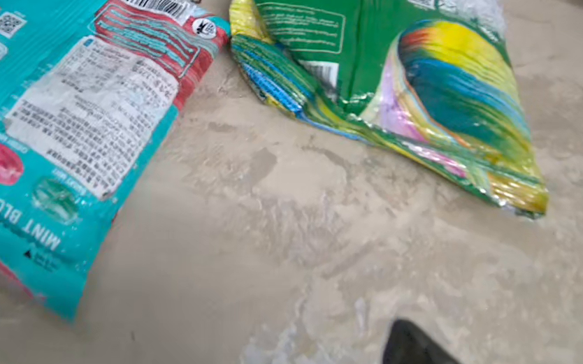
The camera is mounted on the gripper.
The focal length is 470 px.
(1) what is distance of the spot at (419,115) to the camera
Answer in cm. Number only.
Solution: 19.9
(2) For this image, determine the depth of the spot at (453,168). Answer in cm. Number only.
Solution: 20.5
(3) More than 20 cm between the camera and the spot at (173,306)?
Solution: no
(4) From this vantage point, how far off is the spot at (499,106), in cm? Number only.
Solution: 20.9
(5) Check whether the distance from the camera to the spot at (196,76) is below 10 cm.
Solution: no
